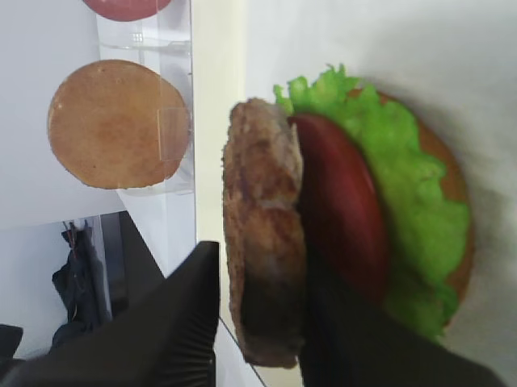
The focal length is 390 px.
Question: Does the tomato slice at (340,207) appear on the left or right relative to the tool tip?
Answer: Right

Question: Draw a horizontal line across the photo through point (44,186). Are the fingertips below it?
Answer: Yes

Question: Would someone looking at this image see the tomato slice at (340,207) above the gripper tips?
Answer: Yes

